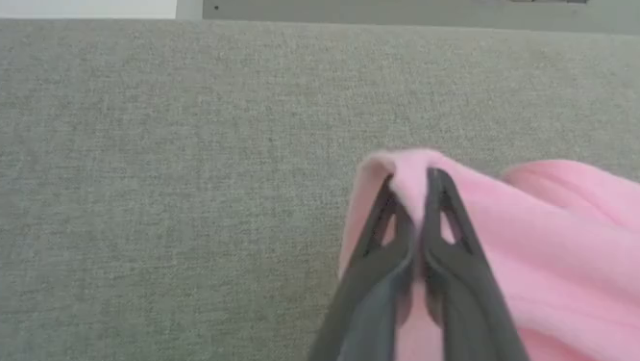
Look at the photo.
The surface at [495, 120] vs the surface at [285, 348]: how much deeper into the scene is the first? Roughly is fine.

2 inches

